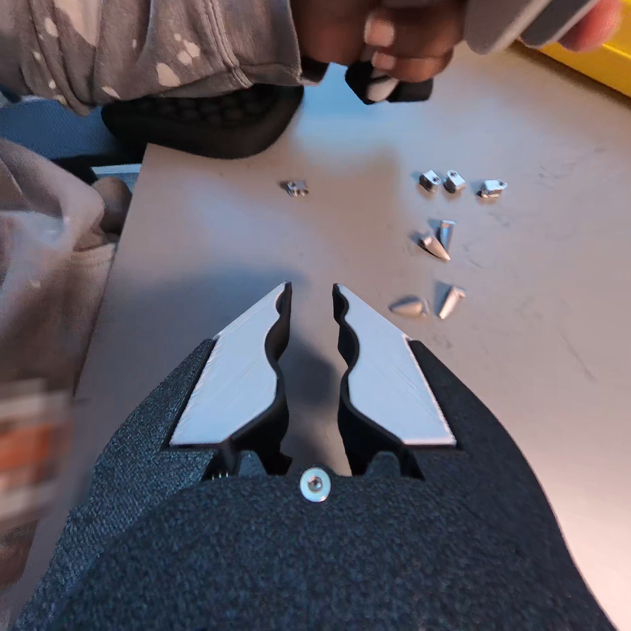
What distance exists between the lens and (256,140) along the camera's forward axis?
8.29 inches

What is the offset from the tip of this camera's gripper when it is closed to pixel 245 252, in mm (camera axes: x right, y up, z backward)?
(-51, 31, -38)

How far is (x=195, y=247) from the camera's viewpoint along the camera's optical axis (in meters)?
0.19

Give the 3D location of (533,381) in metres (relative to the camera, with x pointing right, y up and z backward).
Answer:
(0.125, -0.038, -0.152)

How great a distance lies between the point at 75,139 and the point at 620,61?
497mm

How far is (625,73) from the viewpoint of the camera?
0.652 ft

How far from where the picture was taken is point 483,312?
16.6 cm

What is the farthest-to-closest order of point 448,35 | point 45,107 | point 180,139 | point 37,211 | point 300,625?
point 45,107
point 180,139
point 37,211
point 448,35
point 300,625

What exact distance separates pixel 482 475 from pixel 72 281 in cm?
24.5

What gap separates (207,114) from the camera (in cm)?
20.8

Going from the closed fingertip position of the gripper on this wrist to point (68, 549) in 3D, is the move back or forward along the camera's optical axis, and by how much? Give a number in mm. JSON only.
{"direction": "back", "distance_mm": 106}

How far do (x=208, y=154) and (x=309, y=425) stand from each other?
22.2 cm

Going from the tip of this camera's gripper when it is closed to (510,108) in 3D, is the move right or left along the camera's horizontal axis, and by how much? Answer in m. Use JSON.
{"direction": "right", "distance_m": 0.160}

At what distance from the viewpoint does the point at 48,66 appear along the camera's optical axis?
0.20m

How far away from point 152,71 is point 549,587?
305 mm

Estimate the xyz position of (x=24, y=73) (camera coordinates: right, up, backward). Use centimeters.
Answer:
(-23.1, 19.2, -21.0)

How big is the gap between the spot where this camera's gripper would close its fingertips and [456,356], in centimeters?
9.4

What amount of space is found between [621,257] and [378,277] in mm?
157

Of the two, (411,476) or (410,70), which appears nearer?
(411,476)

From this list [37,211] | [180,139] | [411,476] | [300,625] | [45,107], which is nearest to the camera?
[300,625]

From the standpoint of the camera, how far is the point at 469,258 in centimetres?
17.8

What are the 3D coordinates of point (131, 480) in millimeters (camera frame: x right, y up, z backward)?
(-39, -35, -56)

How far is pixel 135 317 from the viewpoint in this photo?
0.590ft

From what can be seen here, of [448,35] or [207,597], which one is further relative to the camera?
[448,35]

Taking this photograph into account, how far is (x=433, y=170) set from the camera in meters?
0.20

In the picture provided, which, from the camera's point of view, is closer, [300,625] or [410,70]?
[300,625]

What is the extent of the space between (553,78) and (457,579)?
0.35m
